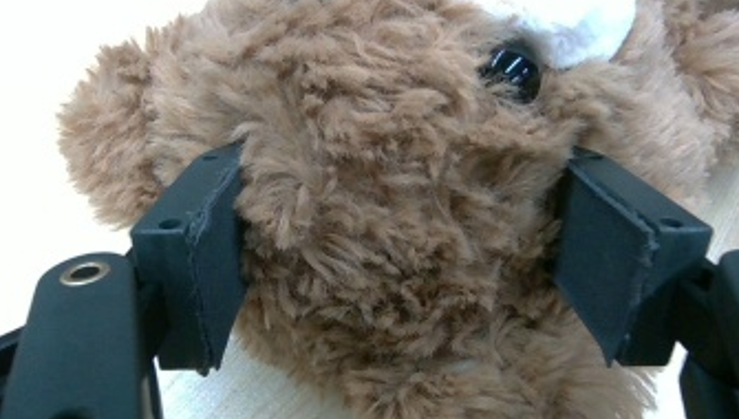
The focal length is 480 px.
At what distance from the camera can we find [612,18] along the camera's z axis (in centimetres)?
9.7

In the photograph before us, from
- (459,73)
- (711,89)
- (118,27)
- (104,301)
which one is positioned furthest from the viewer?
(118,27)

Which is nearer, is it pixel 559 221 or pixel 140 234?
pixel 140 234

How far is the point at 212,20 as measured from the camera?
0.101m

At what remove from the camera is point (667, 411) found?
142mm

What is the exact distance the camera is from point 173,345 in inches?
3.13

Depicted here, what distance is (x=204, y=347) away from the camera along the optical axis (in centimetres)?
8.1

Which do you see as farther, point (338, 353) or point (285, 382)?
point (285, 382)

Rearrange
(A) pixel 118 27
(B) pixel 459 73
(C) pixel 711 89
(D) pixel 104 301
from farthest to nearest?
(A) pixel 118 27
(C) pixel 711 89
(B) pixel 459 73
(D) pixel 104 301

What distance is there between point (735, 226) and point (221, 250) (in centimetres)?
19.1

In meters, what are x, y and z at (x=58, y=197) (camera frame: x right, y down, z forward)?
(-0.117, -0.005, 0.179)

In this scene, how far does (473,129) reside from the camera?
90mm

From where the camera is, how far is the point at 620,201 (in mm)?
79

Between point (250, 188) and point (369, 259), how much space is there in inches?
1.06

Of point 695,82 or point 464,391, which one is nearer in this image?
point 464,391

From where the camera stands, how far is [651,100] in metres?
0.105

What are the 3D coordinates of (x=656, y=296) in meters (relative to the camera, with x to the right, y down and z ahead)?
(0.044, 0.013, 0.074)

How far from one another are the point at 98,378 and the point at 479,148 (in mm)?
70

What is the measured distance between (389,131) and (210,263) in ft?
0.128

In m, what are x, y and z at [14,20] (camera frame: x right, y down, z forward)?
(-0.174, -0.092, 0.230)

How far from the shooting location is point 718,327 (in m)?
0.064
